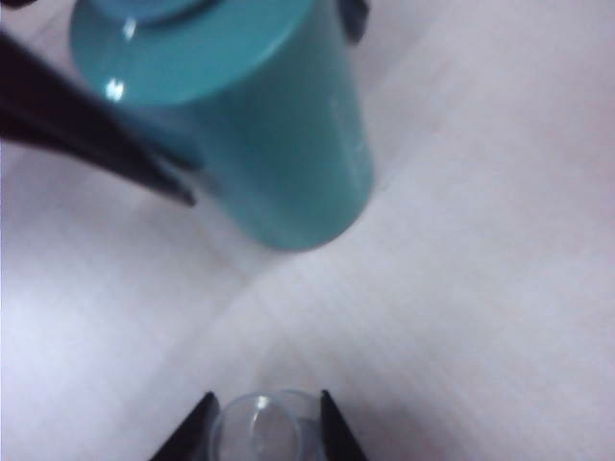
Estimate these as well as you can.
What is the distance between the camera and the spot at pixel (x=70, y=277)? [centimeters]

~14.8 centimeters

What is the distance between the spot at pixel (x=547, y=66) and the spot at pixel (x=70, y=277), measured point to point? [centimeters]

~16.7 centimeters

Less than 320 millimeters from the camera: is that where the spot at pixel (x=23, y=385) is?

Yes

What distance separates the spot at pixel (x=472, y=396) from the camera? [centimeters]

~10.7 centimeters

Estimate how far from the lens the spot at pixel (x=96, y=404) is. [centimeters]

~13.0 centimeters

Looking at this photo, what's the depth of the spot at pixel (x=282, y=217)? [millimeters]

~107 millimeters

